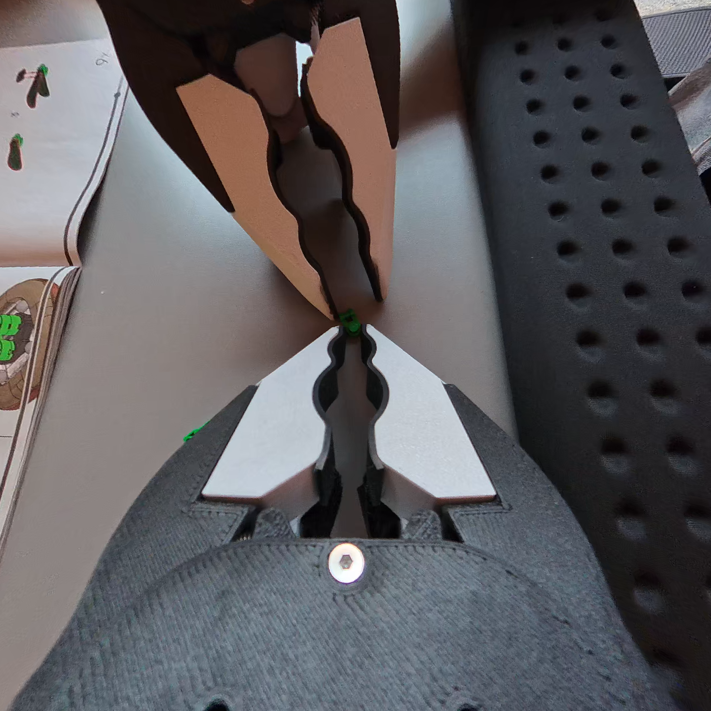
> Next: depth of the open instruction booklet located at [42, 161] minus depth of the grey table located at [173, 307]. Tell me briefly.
3.2 centimetres behind.
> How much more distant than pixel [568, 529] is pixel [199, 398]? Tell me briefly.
By about 9.5 centimetres.
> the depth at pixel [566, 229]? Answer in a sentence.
That's 13.8 centimetres.
